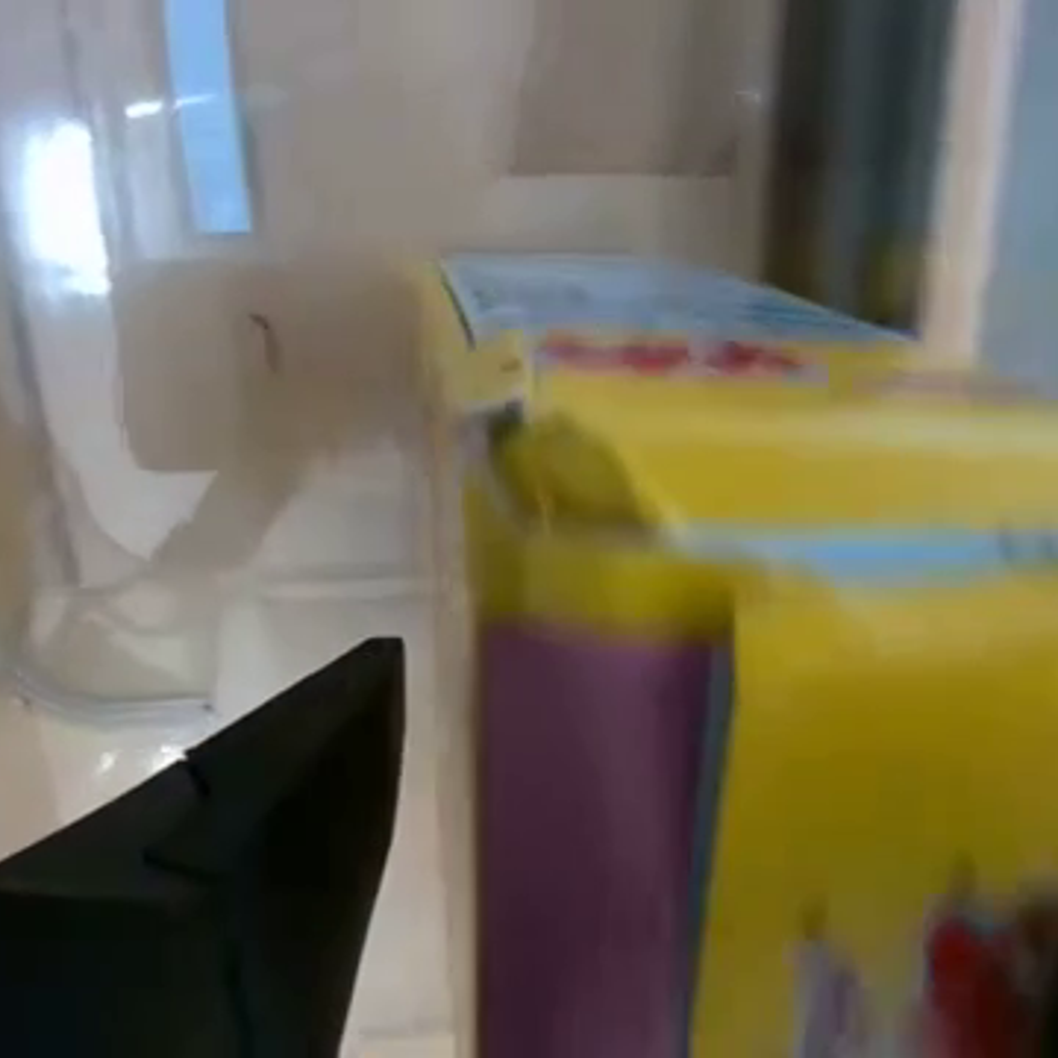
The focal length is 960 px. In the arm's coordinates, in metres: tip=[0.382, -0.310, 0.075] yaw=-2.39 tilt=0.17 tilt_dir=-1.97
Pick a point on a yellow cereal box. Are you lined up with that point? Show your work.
Yellow cereal box: pixel (841, 677)
Going straight down, the gripper lands at: (530, 512)
Gap right in the picture ~ -0.004 m
Gap up in the picture ~ 0.028 m, ignoring height (the point only appears below the landing spot because of the viewpoint)
Picture right, in the arm's axes = (cos(yaw), sin(yaw)) = (cos(-2.39), sin(-2.39)) = (-0.731, -0.683)
Picture up, in the arm's axes = (-sin(yaw), cos(yaw)) = (0.683, -0.731)
Move = gap right * picture right + gap up * picture up = -0.004 * (-0.731, -0.683) + 0.028 * (0.683, -0.731) = (0.022, -0.018) m
Goal = tip + move = (0.382, -0.310) + (0.022, -0.018) = (0.404, -0.328) m
Distance to move = sqrt(0.022**2 + (-0.018)**2) = 0.028 m
Lined up (within 0.02 m)? 0.028 >= 0.02, so no
